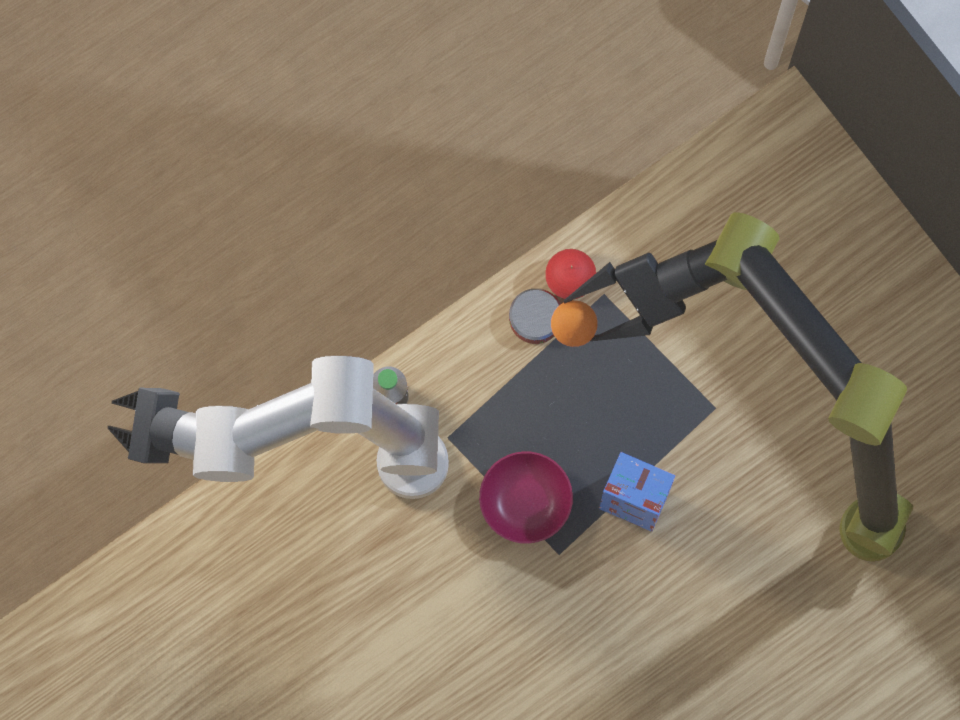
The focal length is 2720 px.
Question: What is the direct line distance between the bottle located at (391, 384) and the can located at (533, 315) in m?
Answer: 0.28

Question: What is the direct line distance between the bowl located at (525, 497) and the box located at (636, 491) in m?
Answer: 0.22

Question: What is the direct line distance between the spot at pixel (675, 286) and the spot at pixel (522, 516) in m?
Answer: 0.59

